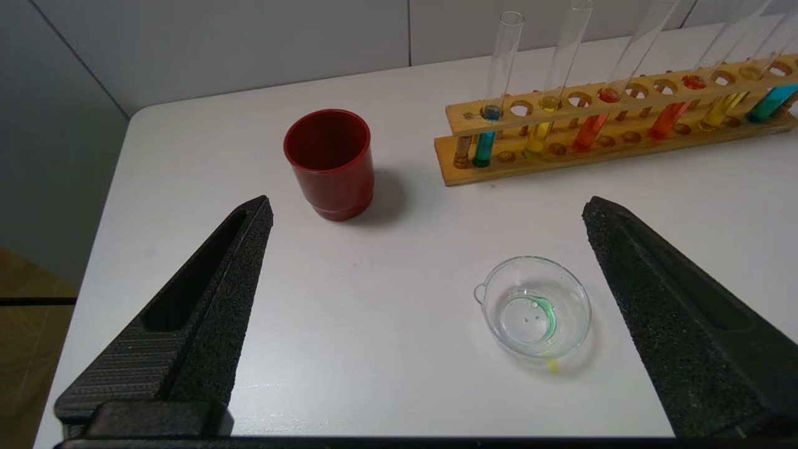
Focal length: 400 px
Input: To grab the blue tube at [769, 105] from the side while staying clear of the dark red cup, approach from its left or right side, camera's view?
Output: right
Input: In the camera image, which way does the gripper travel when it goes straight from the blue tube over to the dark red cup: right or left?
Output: left
